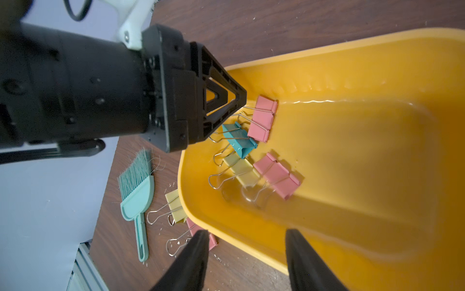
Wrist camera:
Operator: Looking at the image, how far left or right of the fingertips is the pink clip at x=263, y=118 (m)? Format: JSON Positive means right.
Robot: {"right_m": 0.030}
Operator: Compute the depth of the teal clip at x=240, y=139 in camera coordinates. Measure in m. Format: JSON
Robot: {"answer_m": 0.222}
Operator: Check whether the yellow clip at x=241, y=167 sits less than 0.051 m away from the jaw tips. Format: JSON
Robot: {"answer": false}
Operator: From the camera's perspective on the wrist, up or down to point at the pink clip at x=263, y=118? Format: JSON
Robot: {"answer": "up"}
